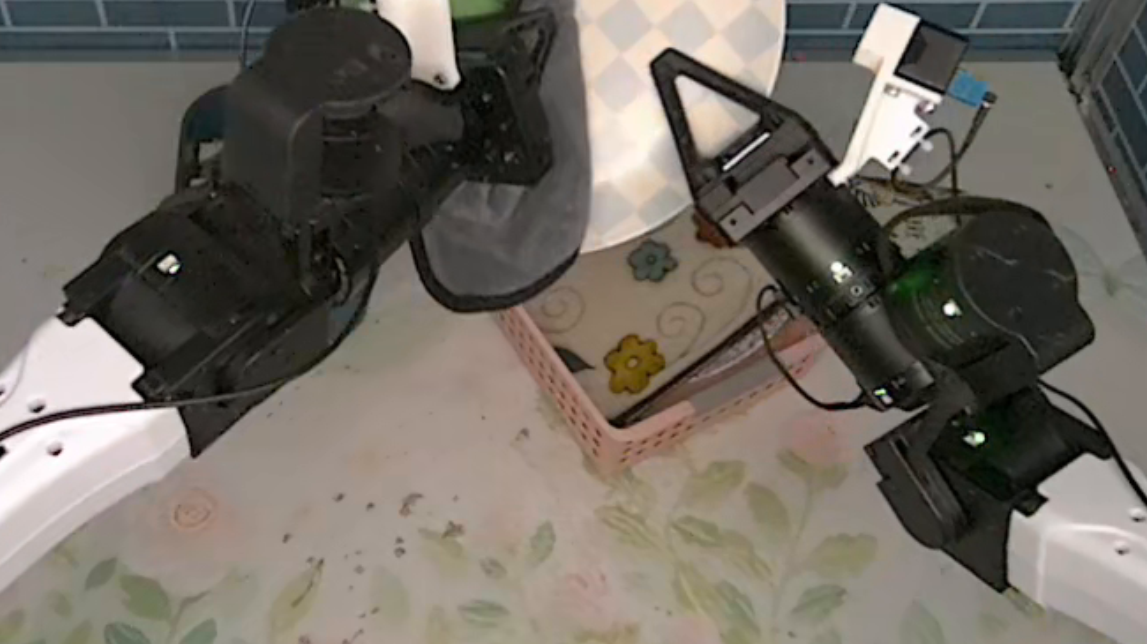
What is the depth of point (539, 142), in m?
0.59
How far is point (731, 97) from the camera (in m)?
0.65
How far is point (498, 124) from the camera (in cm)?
58.4
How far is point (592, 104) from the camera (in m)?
0.67
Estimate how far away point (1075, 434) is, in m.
0.59
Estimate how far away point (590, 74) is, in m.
0.67
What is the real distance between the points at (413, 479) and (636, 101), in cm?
40.8
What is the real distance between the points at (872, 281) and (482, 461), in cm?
42.3
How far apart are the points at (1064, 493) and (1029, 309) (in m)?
0.09
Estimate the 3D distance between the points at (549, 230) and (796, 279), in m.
0.12
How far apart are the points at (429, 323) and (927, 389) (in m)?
0.49
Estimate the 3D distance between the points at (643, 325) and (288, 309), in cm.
55.3
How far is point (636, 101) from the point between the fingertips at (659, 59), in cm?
2.5
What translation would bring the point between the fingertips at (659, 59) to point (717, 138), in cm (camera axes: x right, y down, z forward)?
3.0, 4.1, -0.1
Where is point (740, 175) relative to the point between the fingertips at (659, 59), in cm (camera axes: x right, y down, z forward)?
3.3, 6.0, -3.7
